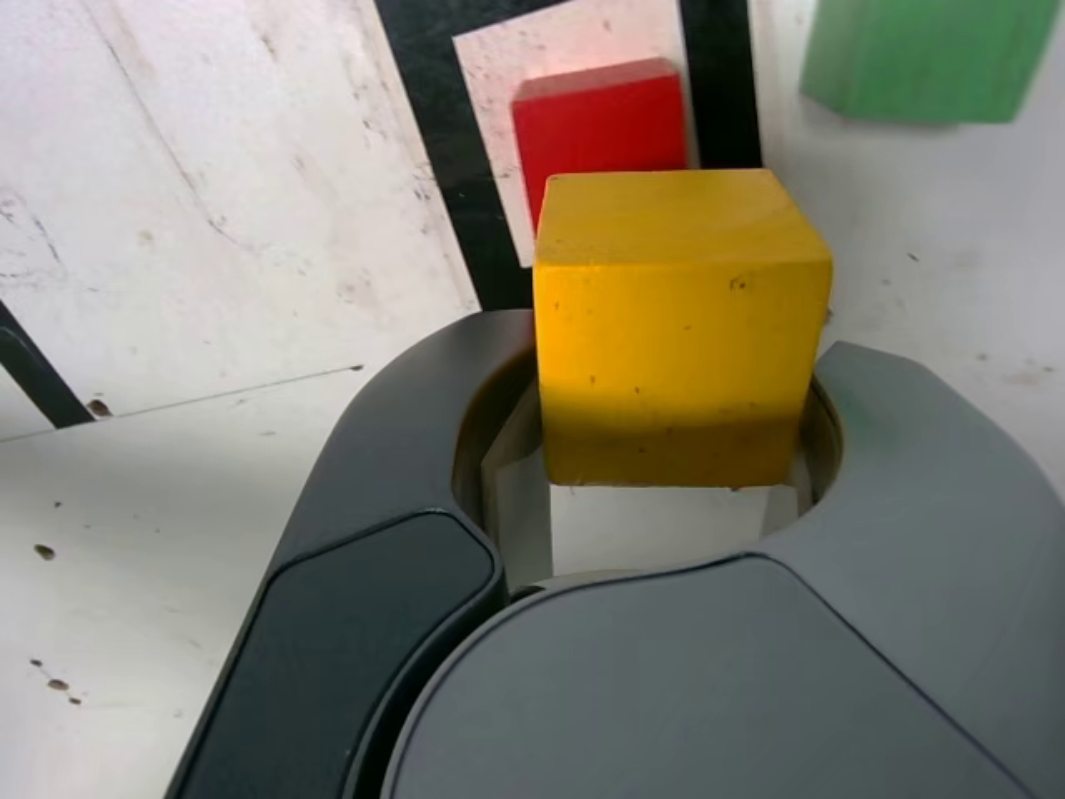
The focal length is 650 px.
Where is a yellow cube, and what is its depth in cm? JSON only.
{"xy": [681, 325], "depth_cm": 8.7}
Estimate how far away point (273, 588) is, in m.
0.071
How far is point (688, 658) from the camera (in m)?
0.057
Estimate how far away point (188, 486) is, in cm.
28.5
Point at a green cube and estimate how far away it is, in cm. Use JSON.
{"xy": [924, 57], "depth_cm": 14.3}
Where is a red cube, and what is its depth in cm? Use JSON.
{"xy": [599, 122], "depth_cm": 15.5}
